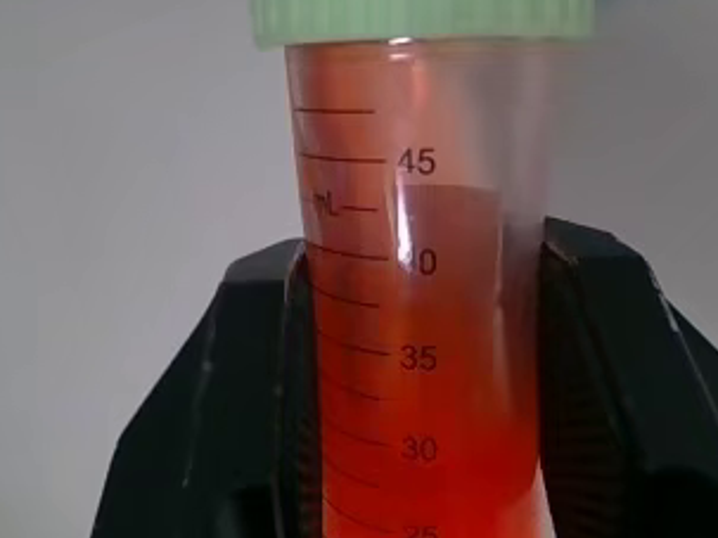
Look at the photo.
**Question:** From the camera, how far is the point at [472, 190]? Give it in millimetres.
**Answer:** Around 84 mm.

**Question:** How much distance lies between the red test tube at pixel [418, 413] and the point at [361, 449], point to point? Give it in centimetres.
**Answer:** Best guess: 0.8 cm.

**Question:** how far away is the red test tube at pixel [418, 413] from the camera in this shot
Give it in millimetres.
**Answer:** About 90 mm from the camera.

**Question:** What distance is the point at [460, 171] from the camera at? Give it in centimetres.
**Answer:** It's roughly 8.3 cm from the lens.

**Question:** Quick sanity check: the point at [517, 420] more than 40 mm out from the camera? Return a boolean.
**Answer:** True

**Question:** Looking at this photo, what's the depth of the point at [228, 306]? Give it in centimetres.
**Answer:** Its depth is about 8.2 cm.

